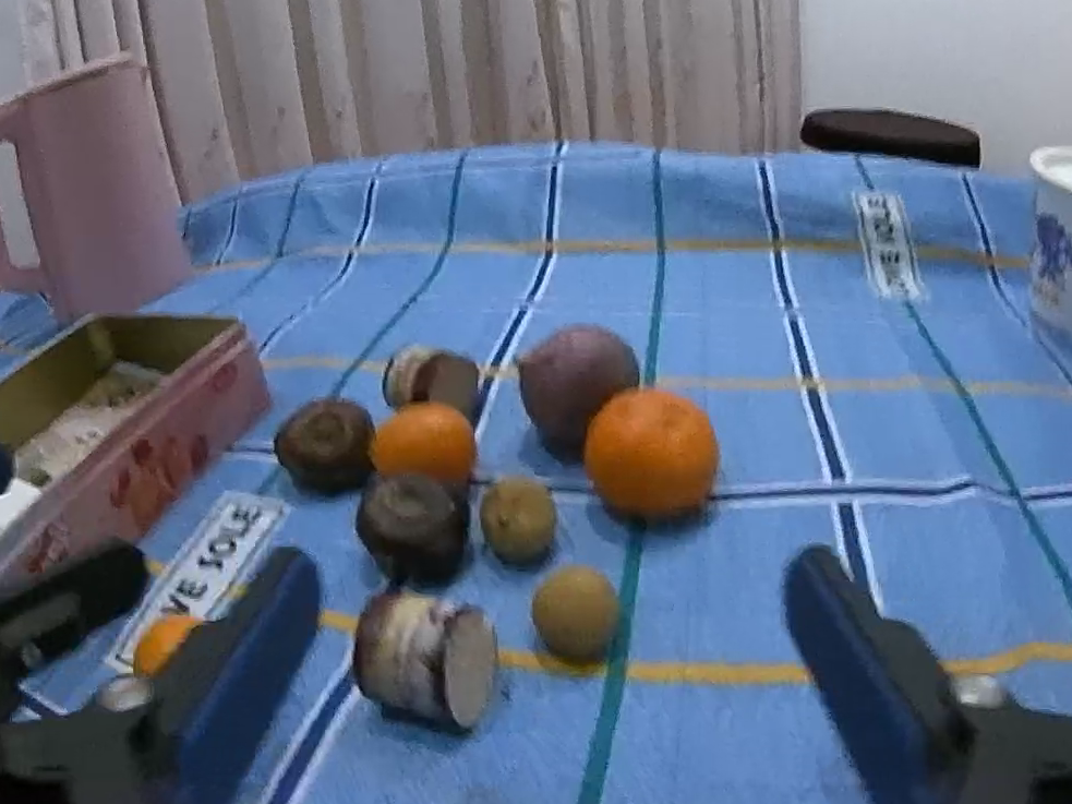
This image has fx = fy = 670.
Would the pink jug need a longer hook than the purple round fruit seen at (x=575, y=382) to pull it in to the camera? yes
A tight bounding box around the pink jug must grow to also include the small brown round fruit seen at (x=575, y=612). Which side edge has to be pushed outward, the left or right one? right
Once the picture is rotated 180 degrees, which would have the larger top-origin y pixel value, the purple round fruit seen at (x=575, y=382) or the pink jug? the pink jug
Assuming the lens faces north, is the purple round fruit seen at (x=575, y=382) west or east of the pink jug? east
